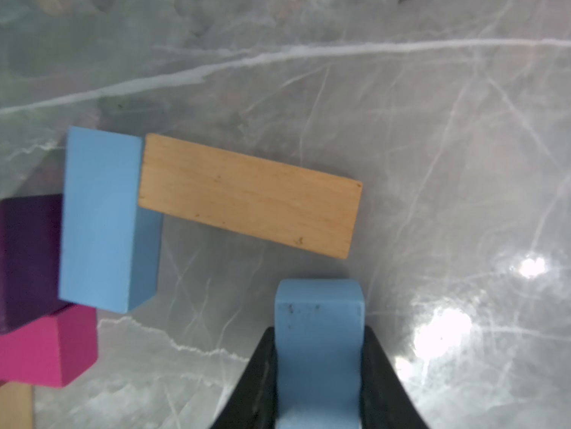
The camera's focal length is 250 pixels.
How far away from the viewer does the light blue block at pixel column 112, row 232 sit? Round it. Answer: Depth: 4 in.
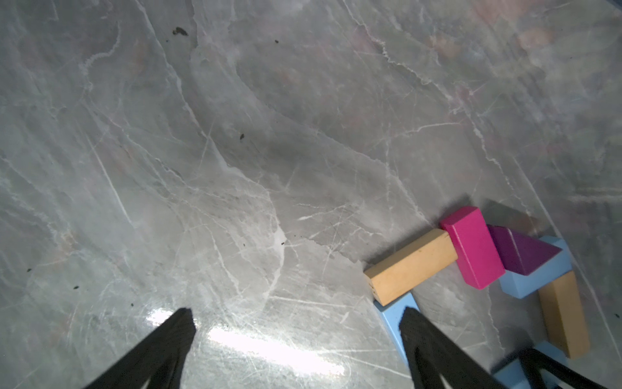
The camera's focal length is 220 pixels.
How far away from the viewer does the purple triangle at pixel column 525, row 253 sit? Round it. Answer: Depth: 7 in.
